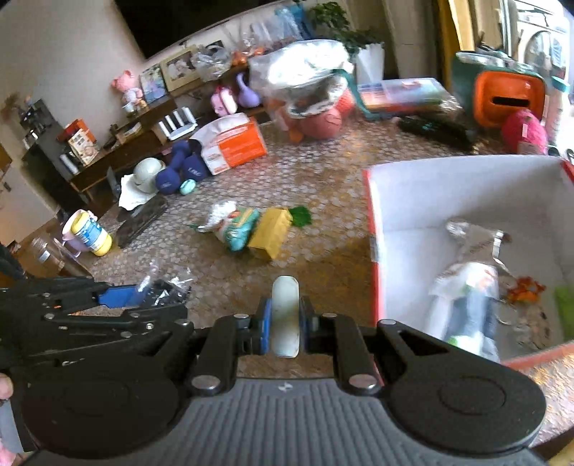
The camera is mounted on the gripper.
> Please tell me how long the yellow carton at [268, 238] is. Answer in cm.
Around 7.8 cm
> What's the depth to the yellow carton at [268, 238] (cm)?
Around 36.4 cm
> With the gripper opened to 2 cm, will the yellow carton at [268, 238] fit between the fingers?
No
